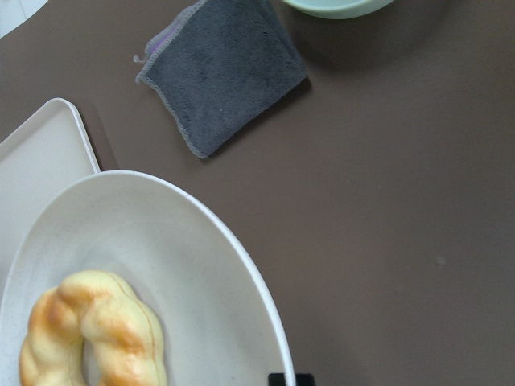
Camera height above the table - 0.291 m
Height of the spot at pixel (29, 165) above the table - 0.000 m
